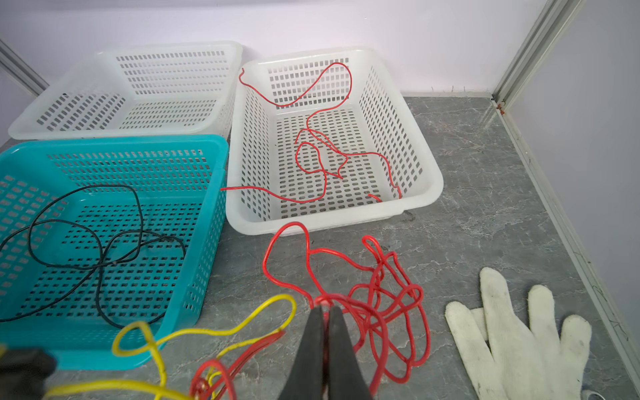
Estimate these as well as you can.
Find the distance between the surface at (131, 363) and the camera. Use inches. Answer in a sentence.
The surface at (131, 363) lies at roughly 7.4 in from the camera.
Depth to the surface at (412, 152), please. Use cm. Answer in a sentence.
From the lens, the surface at (412, 152) is about 31.6 cm away.
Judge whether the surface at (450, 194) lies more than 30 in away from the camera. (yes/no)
No
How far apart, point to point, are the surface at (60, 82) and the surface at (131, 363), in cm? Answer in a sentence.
Between the surface at (60, 82) and the surface at (131, 363), the distance is 54.2 cm.
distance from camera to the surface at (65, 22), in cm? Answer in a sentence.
The depth of the surface at (65, 22) is 49.2 cm.
